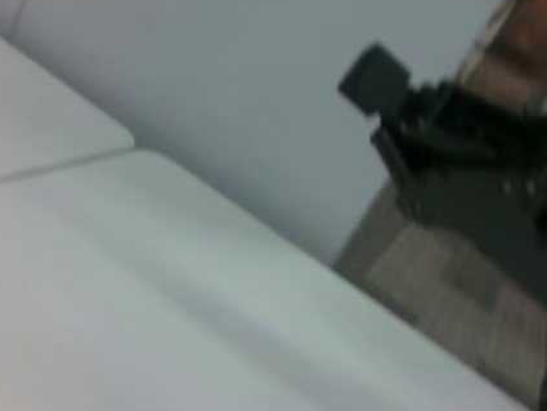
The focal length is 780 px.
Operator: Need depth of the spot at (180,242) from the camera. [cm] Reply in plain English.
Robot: 57.6cm, roughly.
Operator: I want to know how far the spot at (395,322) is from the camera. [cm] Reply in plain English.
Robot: Maybe 64.8cm.
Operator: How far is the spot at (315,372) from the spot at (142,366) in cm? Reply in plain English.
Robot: roughly 13.5cm
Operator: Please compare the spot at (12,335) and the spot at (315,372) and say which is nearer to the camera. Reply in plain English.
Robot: It's the spot at (12,335).
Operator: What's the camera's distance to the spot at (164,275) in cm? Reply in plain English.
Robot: I'd say 52.4cm.
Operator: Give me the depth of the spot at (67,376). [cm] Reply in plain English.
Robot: It's roughly 39.0cm from the lens.
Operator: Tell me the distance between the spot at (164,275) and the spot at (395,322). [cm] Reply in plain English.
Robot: Roughly 21.9cm.
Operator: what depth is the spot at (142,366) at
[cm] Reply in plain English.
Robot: Close to 42.8cm.
